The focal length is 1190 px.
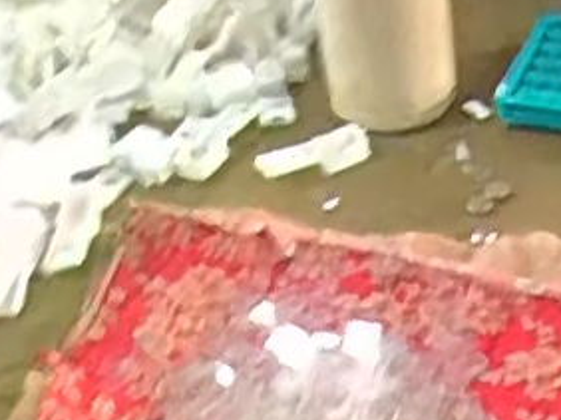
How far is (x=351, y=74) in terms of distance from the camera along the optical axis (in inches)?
23.71

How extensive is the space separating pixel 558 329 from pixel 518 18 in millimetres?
312

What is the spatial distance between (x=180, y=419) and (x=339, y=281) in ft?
0.303

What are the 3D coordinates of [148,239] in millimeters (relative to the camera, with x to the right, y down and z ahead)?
(-61, 14, 560)

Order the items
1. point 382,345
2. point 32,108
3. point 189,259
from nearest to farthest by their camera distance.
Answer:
point 382,345 < point 189,259 < point 32,108

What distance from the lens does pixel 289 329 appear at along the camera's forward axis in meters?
0.501

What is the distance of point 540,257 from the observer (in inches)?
19.61

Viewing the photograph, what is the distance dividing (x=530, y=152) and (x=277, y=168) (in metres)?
0.126

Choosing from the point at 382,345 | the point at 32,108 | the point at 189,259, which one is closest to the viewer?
the point at 382,345

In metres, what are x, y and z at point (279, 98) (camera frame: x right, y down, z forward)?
(-0.001, -0.060, 0.643)

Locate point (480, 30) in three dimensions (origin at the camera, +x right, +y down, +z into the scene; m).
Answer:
(0.129, -0.116, 0.756)

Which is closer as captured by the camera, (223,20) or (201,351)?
(201,351)

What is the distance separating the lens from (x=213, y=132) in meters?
0.632

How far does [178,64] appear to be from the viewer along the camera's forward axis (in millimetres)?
684

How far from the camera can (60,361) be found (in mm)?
500

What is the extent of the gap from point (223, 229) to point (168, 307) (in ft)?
0.160

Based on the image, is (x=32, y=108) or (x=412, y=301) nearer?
(x=412, y=301)

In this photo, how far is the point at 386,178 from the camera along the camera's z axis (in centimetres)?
58.4

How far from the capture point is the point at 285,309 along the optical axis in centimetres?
51.2

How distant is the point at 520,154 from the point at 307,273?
133mm

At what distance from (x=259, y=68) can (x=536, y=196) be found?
184mm

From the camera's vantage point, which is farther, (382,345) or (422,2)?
(422,2)

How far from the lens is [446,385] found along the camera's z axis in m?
0.465
